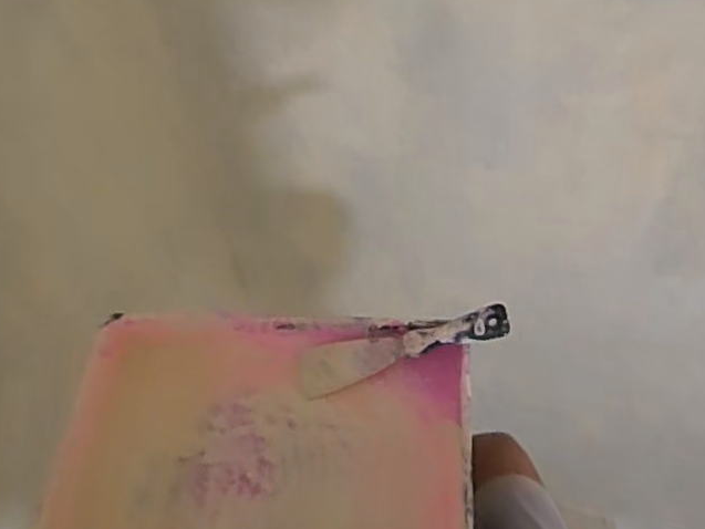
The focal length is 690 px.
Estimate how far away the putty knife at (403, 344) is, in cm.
64.6
